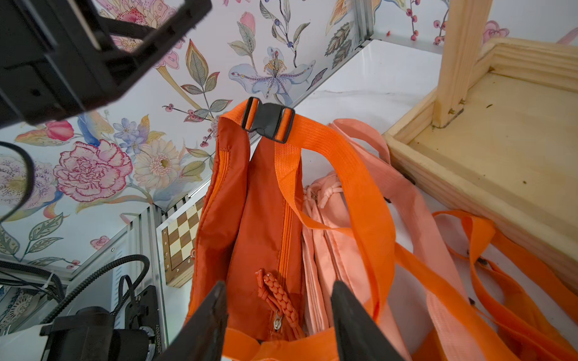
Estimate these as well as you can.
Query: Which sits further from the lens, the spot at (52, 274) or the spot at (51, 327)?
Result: spot at (52, 274)
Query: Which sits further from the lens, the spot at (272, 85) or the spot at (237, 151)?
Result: spot at (272, 85)
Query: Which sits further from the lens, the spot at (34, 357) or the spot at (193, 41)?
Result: spot at (193, 41)
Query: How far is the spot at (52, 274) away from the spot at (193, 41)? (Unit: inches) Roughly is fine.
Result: 25
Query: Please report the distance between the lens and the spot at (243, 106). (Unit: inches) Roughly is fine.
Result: 10
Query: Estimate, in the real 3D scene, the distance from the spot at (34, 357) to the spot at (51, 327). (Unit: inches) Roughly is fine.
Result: 1
